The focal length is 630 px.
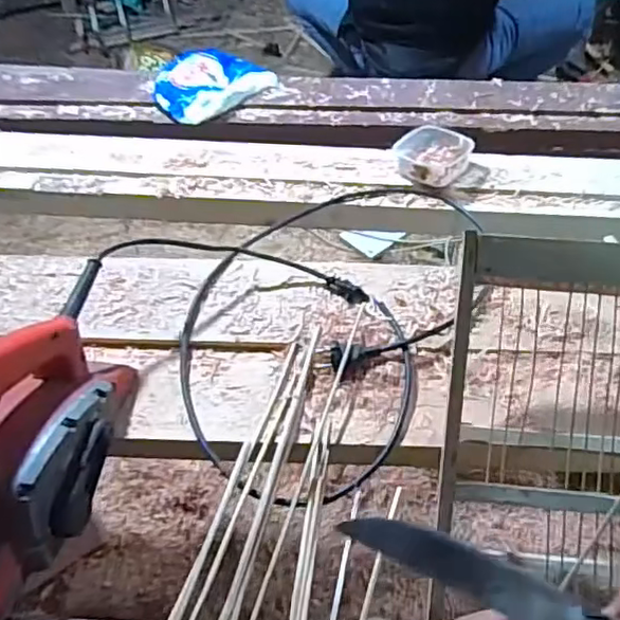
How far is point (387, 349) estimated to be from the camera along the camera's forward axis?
67.1cm

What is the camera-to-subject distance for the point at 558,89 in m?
0.96

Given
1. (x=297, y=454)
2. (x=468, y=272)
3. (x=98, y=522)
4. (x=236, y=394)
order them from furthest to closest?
(x=98, y=522)
(x=236, y=394)
(x=297, y=454)
(x=468, y=272)

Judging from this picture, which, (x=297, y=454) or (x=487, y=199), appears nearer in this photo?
(x=297, y=454)

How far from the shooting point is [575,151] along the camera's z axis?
2.984ft

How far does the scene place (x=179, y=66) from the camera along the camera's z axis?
1.07 metres

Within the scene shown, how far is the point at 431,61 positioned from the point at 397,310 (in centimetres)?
107.1

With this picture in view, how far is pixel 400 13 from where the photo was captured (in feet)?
4.83

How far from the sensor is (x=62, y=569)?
95.7 cm

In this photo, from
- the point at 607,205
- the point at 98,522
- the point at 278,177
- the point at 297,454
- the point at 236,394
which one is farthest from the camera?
the point at 98,522

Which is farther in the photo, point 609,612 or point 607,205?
point 607,205

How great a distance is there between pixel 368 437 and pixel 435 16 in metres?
1.20

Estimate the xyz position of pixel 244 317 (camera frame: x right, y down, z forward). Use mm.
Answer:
(-64, 8, 738)

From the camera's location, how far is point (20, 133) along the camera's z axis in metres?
1.05

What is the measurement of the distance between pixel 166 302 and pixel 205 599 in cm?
34.8

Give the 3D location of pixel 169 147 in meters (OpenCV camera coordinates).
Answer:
(-0.193, -0.241, 0.982)

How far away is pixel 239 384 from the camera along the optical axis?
2.283 ft

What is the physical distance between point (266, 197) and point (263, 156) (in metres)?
0.08

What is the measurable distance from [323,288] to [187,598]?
13.86 inches

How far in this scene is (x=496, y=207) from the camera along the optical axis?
0.81 m

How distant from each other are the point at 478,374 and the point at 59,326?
1.320ft

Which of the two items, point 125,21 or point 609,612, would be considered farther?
point 125,21

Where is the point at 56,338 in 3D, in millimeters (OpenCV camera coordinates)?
(-216, 24, 619)
